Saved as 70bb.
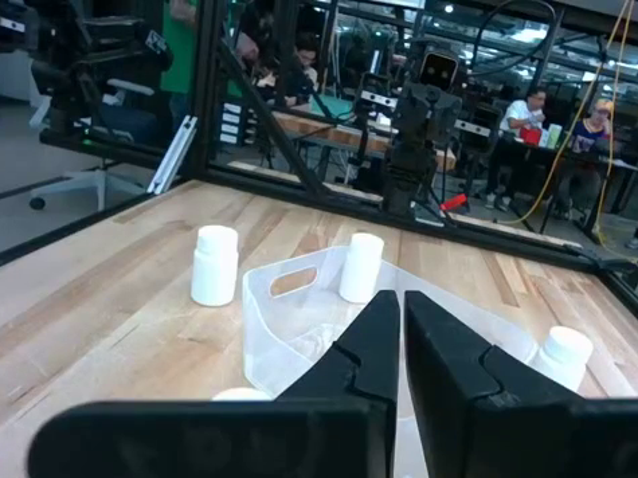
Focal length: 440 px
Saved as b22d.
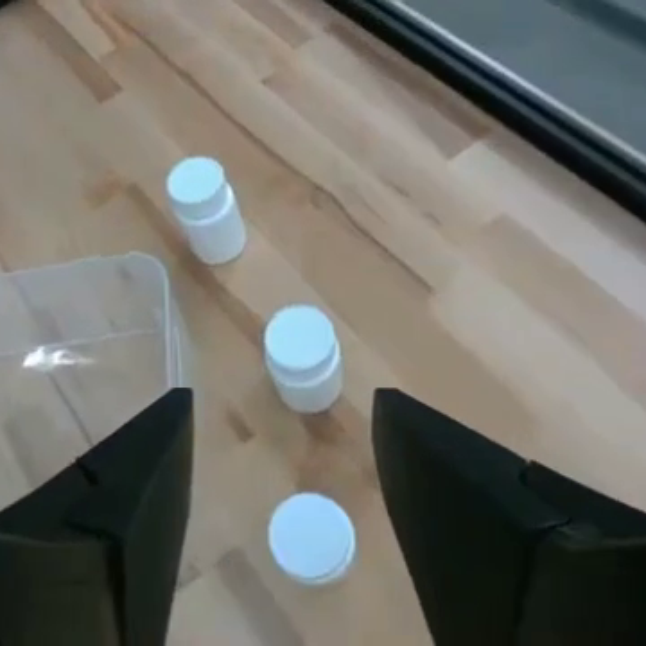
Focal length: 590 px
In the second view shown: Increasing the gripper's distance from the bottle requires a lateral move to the right.
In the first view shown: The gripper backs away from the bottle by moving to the right.
